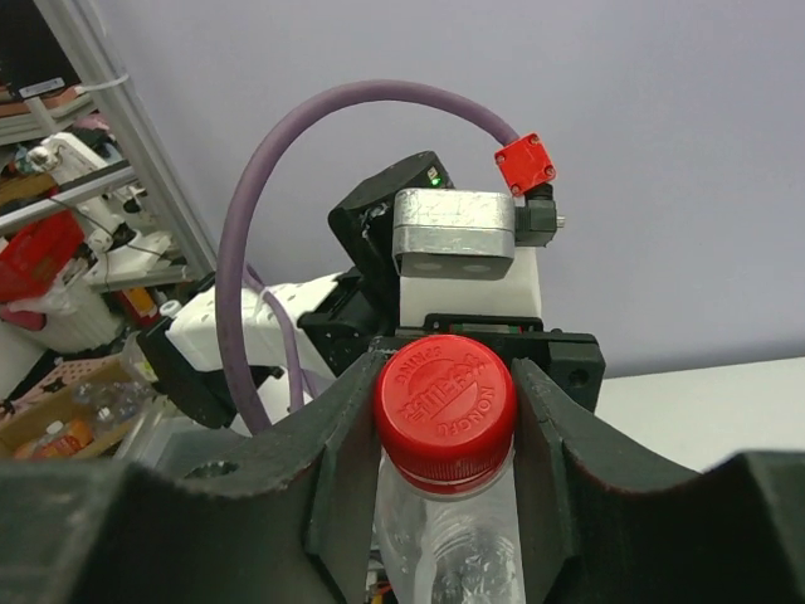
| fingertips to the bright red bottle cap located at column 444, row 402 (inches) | 1.2 |
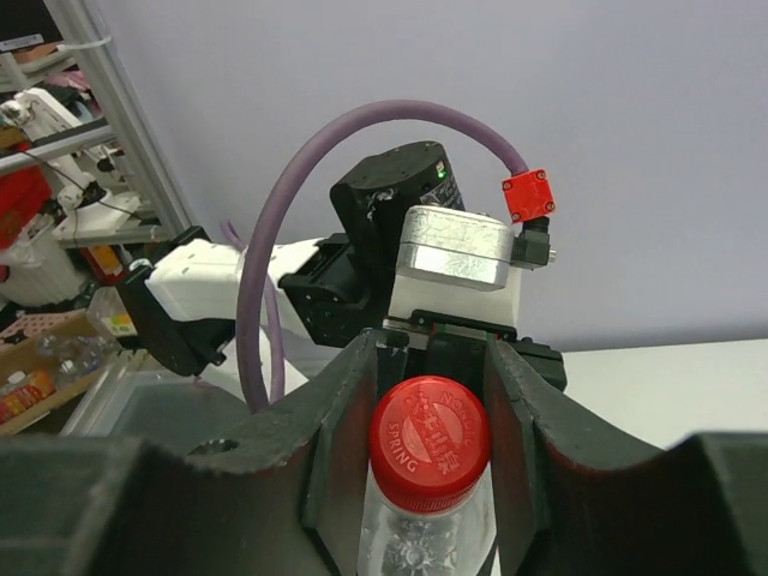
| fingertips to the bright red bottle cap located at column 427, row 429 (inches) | 1.2 |
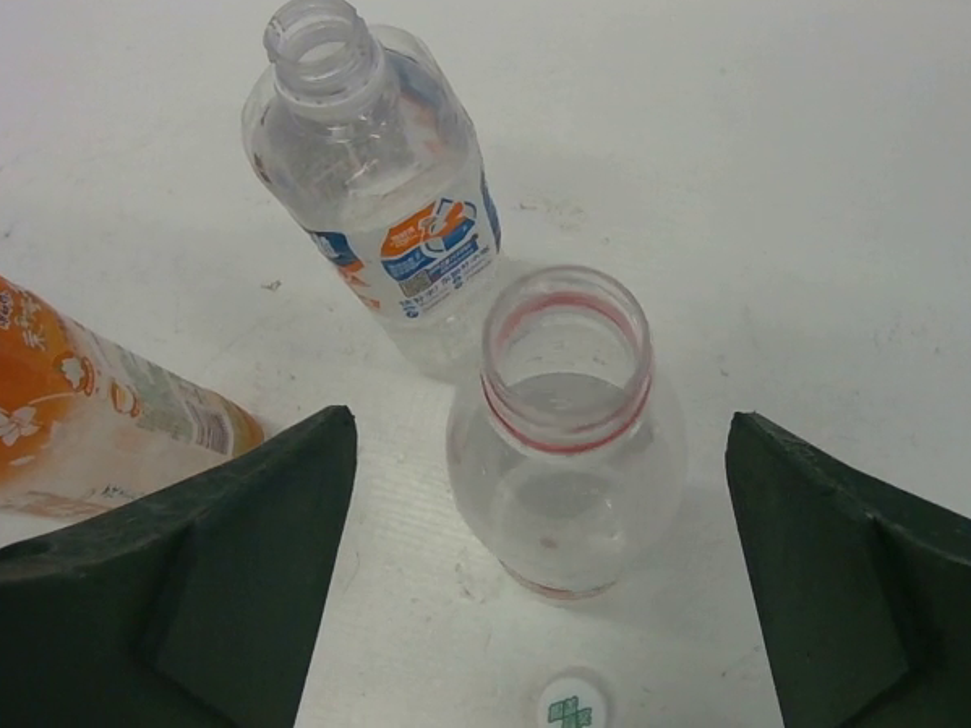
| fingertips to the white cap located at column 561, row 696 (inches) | 7.8 |
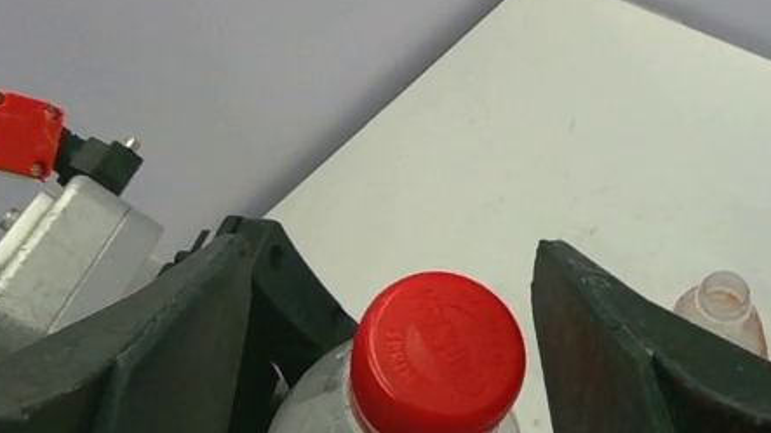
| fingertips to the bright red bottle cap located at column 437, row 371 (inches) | 1.0 |
